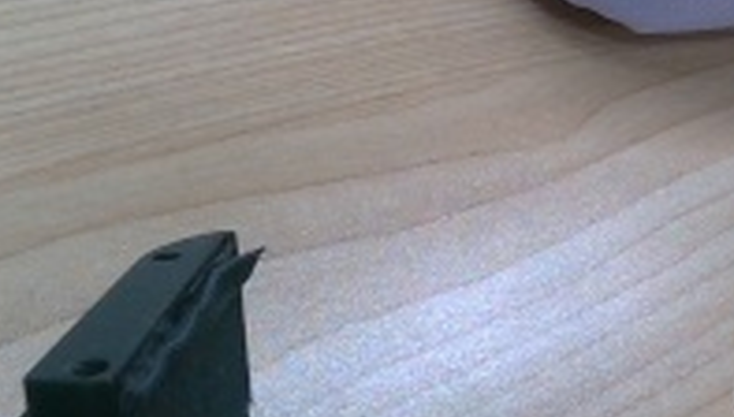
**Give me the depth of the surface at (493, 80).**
Approx. 17.0 cm.

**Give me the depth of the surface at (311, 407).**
Approx. 12.3 cm.

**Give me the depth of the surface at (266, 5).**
Approx. 17.0 cm.

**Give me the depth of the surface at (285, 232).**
Approx. 14.0 cm.

